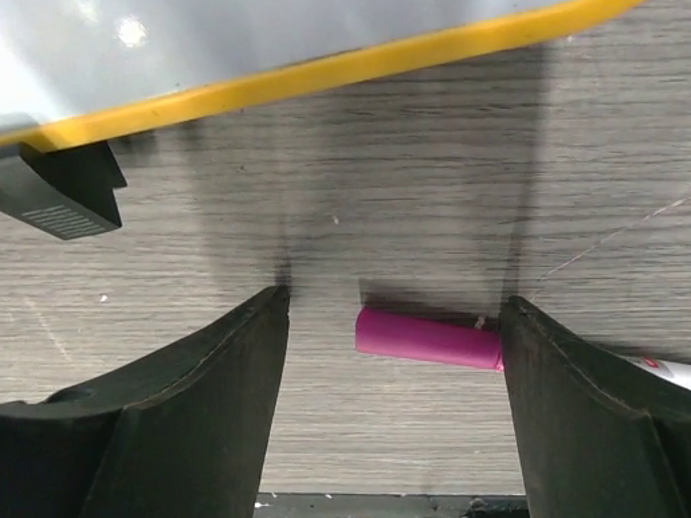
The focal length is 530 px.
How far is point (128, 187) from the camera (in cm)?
13.2
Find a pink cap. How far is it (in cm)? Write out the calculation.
Location: (392, 336)
Edge pixels: (426, 359), (433, 322)
Size in the image = √((433 − 426)² + (359 − 322)²) = 38 px
Physical size ≈ 1.1 cm
Distance = focal length × physical size / size in the image = 530 × 1.1 / 38 = 15.3 cm
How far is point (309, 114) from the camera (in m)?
0.120
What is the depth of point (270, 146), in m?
0.125
